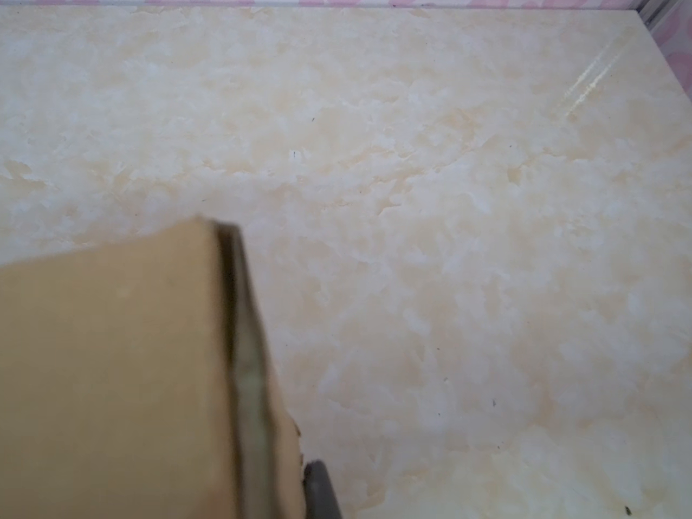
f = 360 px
### Which is further into the scene, the spot at pixel column 383, row 402 or the spot at pixel column 341, row 116?
spot at pixel column 341, row 116

### What's the camera depth reading for the spot at pixel column 328, row 106 (centimeters)?
40.1

### How far from the camera would you say the spot at pixel column 556, row 251 is (centimeters)?
37.1

### How far into the scene is the spot at pixel column 17, row 168, counting from the camera (centimeters)?
30.8

